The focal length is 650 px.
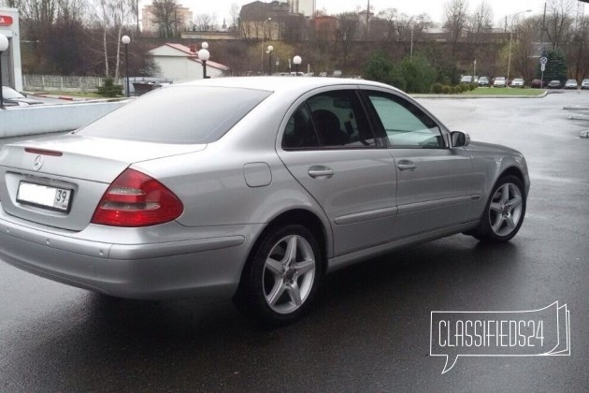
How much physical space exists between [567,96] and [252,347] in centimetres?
5447

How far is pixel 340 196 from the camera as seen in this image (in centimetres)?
433

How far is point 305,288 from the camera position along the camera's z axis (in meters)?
4.26

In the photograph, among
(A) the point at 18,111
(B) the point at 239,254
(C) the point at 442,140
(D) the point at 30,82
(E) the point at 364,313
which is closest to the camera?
(B) the point at 239,254

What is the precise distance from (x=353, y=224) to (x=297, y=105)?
90 centimetres

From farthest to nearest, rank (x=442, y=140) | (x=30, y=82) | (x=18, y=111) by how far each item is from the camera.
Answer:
(x=30, y=82), (x=18, y=111), (x=442, y=140)

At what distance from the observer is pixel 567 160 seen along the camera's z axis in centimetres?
1300

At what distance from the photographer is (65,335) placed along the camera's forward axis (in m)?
3.99

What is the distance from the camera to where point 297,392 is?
3281 millimetres

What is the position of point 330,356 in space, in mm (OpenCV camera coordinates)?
(206, 911, 3713)

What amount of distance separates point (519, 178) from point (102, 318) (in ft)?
13.5

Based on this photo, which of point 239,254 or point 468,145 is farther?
point 468,145

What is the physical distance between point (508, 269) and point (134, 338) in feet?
10.3

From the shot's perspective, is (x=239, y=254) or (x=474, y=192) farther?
(x=474, y=192)

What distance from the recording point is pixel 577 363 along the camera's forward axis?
3648mm

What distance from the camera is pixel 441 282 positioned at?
5078 mm

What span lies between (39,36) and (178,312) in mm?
79669

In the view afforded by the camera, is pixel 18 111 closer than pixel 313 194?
No

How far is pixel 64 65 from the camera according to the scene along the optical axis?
2879 inches

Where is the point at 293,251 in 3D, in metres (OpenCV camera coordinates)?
(-0.01, 0.35, 4.11)

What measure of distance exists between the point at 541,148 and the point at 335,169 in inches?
483

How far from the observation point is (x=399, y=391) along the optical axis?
10.8 feet

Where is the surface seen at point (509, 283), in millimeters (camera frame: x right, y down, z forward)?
(1658, 676, 5023)
